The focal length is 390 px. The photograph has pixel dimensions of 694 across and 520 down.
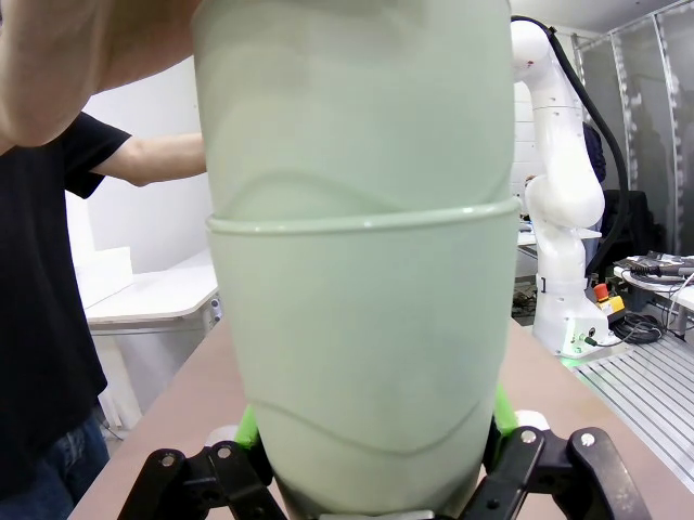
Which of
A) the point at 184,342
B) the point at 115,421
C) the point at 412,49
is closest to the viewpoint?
the point at 412,49

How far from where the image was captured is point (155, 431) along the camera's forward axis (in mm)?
433

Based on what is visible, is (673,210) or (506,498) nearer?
(506,498)

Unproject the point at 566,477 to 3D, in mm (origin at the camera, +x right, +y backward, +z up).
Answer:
(56, -81, -54)

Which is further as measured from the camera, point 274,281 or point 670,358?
point 670,358

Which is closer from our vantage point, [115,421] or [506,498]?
[506,498]

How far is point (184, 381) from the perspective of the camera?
56.8cm

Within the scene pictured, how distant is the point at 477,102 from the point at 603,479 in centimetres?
8.6

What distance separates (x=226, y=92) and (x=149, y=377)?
2370mm

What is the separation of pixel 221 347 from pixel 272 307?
0.682 m

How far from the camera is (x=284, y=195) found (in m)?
0.065

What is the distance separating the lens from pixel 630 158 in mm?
3112

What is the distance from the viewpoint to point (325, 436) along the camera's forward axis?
0.079 metres

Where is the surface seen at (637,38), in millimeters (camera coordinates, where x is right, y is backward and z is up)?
(2727, -2529, 2185)

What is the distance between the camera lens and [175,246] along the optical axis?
256.5cm

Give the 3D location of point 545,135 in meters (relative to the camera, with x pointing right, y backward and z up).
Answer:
(0.402, -0.706, 0.272)

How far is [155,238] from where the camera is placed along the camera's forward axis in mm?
2297

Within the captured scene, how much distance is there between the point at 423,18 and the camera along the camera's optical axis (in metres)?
0.055

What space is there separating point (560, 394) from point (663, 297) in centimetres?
70.1

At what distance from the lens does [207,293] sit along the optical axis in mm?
1135

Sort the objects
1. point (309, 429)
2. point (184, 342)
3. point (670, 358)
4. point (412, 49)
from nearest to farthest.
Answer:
point (412, 49) < point (309, 429) < point (670, 358) < point (184, 342)

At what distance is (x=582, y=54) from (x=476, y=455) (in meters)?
4.861

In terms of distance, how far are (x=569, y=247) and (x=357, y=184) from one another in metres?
0.838
